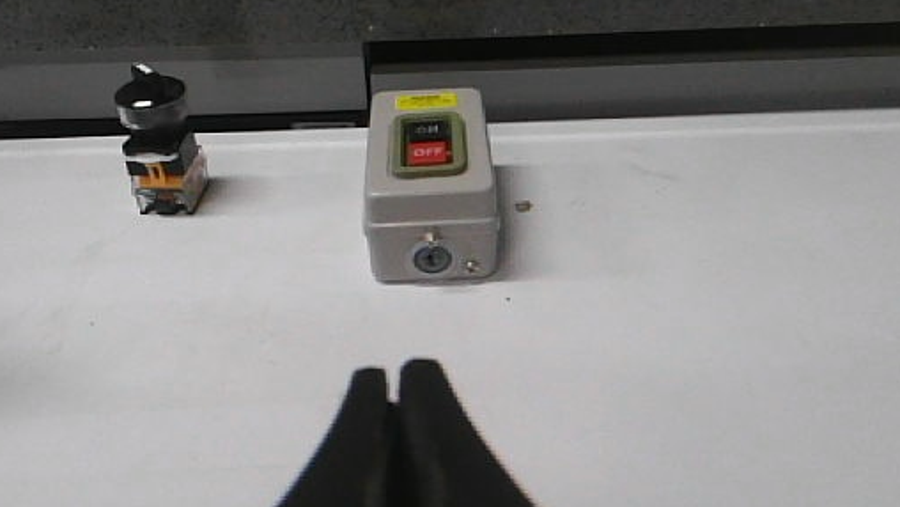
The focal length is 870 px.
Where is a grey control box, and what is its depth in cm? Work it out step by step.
Pixel: (429, 176)
Edge pixels: (365, 188), (494, 182)
Size in pixels = √((494 − 365)² + (188 − 182)²) = 129 px
Physical size ≈ 5.5 cm
Distance from the camera = focal length × physical size / size in pixels = 870 × 5.5 / 129 = 37.1 cm
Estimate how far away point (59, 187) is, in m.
0.486
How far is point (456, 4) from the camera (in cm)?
47.1
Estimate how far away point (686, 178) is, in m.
0.453
